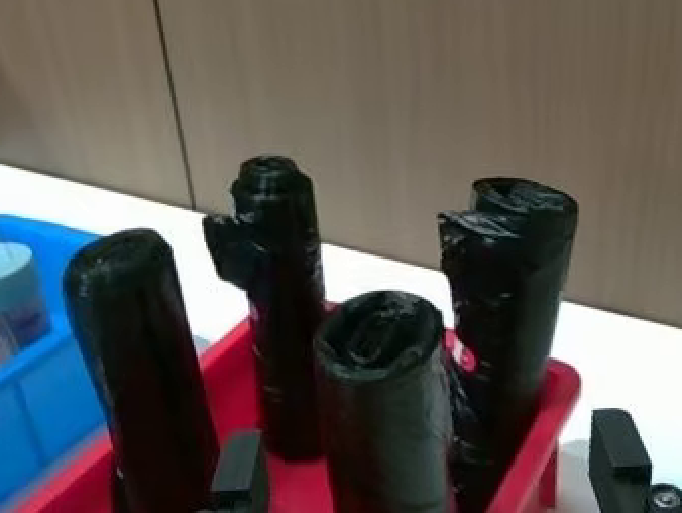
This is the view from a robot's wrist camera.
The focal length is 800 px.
36cm: is the point at (426,473) farther than that from the camera?
1) No
2) Yes

1)

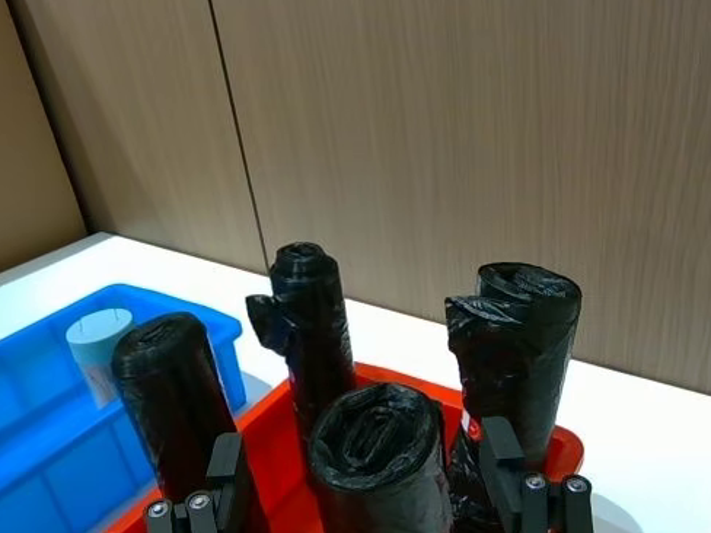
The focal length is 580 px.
100cm: is the point at (249,114) farther than that from the camera?
1) No
2) Yes

1)

